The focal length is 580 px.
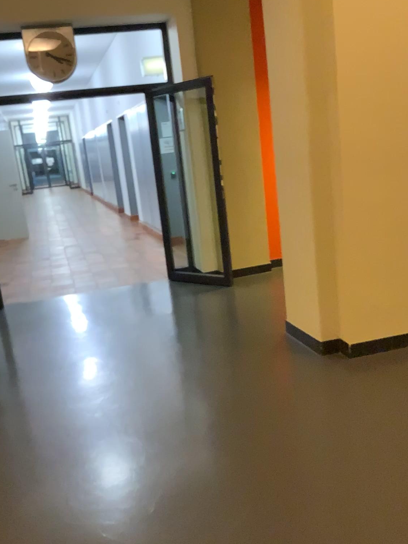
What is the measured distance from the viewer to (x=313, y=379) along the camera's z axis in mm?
3382

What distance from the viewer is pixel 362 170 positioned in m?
3.42

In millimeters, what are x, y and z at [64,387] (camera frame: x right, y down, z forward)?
(-889, 735, 3673)

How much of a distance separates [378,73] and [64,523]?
2841 millimetres

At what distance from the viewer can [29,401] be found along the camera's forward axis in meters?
3.53

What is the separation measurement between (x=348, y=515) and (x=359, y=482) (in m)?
0.22

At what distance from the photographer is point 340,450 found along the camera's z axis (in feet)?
8.57

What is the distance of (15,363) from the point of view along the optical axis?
4192mm

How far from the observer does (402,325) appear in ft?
12.1

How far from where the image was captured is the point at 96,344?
4.42m

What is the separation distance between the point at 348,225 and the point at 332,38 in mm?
1057

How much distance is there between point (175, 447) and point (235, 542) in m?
0.76

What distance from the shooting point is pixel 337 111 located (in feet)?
10.9

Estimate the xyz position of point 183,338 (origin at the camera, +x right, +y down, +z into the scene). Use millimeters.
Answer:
(-155, 502, 4346)

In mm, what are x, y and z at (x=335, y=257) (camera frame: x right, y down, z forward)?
(803, -88, 3562)

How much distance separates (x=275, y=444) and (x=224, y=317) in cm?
210

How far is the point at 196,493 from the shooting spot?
2406 millimetres

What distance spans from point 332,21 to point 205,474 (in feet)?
8.09
